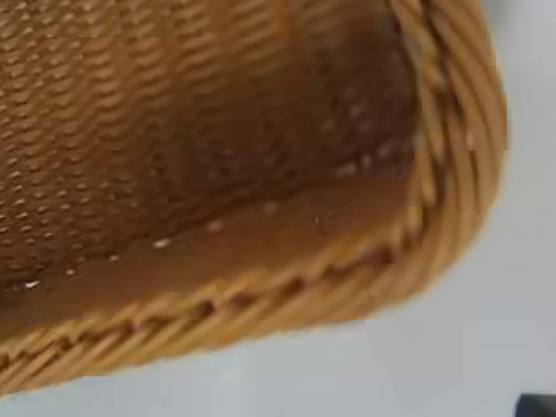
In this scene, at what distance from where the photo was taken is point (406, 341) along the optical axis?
29.8 centimetres

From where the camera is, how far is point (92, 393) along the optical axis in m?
0.38

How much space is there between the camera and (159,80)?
342 mm

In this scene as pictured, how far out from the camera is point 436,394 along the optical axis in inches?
11.44

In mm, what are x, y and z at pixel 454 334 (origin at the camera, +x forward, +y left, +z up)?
(289, -55, -39)

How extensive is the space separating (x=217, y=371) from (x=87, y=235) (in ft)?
0.26

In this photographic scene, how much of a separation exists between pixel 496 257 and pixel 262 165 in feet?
0.28

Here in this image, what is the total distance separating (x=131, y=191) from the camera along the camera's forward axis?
35.0 cm

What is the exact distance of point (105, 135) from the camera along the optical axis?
357 mm

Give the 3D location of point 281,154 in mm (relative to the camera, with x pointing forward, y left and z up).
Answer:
(315, -1, 19)

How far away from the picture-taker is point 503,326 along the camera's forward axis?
0.28 m

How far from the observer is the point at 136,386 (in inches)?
14.37

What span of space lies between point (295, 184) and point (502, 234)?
70mm

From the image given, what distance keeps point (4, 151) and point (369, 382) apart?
0.621 feet

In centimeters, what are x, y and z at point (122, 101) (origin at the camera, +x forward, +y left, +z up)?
(35.2, 6.1, 4.2)

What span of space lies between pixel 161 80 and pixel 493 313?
148 millimetres

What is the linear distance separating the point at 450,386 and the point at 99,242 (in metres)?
0.15

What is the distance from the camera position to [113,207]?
1.164ft
